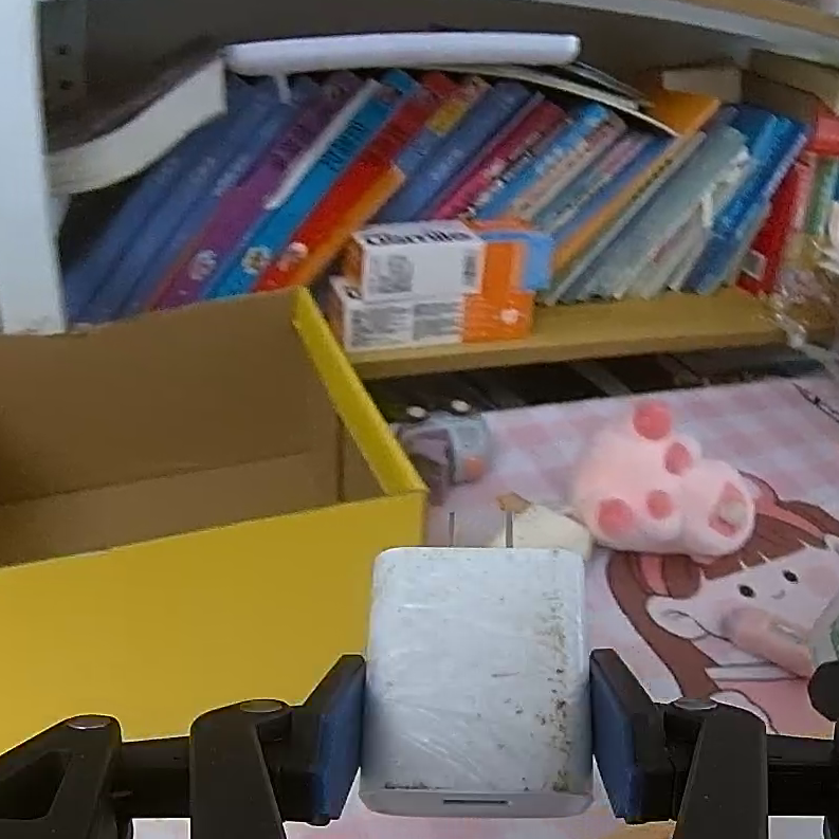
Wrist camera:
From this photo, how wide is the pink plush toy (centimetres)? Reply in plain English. A gripper closing on the pink plush toy needs an opening of about 10 centimetres.
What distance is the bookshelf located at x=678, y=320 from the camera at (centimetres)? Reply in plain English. In this image, the depth of the bookshelf located at x=678, y=320 is roughly 67 centimetres.
